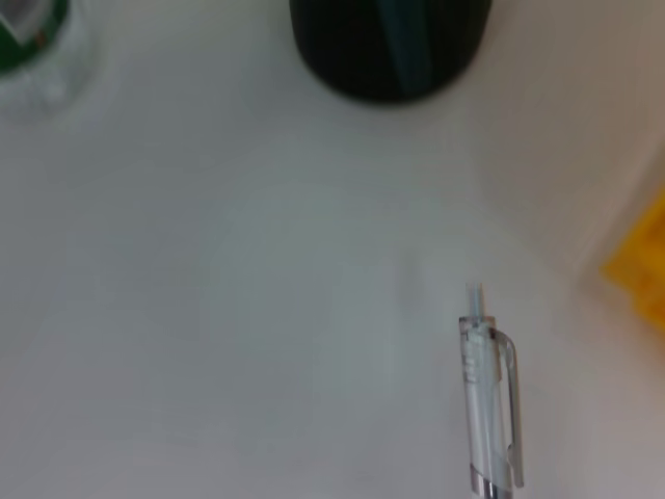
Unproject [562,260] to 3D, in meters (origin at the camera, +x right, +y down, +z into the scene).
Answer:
(0.085, 0.004, 0.242)

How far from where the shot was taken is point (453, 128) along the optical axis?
0.844 ft

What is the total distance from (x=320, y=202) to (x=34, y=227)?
114 mm

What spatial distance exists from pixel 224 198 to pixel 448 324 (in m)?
0.10

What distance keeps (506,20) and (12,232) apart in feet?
0.72

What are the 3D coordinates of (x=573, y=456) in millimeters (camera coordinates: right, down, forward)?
(82, 72, 223)

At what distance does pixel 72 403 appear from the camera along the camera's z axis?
234mm

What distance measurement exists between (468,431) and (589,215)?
9.6cm

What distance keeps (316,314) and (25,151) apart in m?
0.14

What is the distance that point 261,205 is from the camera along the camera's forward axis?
252 mm

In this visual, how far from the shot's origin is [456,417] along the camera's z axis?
8.95 inches

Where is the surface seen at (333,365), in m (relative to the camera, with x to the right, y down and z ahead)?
(-0.002, 0.043, 0.234)

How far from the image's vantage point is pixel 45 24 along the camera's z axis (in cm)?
24.3

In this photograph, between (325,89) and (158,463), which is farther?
(325,89)

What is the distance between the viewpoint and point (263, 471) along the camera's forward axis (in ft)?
0.74

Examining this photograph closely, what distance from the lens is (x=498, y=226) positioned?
0.25 m

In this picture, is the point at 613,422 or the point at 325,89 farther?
the point at 325,89

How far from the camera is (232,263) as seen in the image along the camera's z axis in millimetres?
246

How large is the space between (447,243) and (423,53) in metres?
0.07

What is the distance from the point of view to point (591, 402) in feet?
0.75
